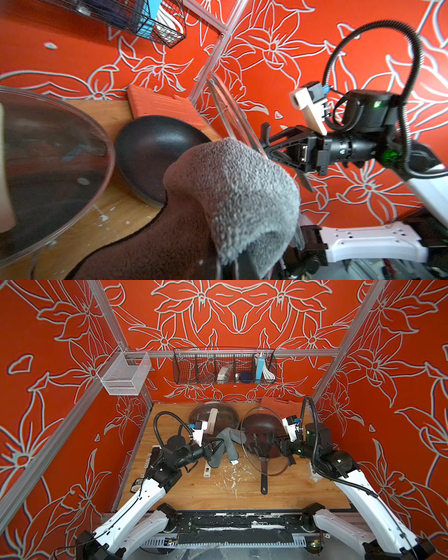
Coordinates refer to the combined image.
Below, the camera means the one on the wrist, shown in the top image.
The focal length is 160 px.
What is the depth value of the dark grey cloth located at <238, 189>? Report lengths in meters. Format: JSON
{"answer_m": 0.069}
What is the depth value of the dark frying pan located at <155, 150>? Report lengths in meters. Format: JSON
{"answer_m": 0.496}
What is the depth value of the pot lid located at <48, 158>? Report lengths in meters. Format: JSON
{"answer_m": 0.311}
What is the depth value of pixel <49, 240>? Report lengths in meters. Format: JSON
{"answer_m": 0.202}
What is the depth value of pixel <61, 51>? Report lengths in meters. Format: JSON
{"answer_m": 0.407}
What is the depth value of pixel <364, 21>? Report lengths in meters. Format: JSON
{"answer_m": 0.524}
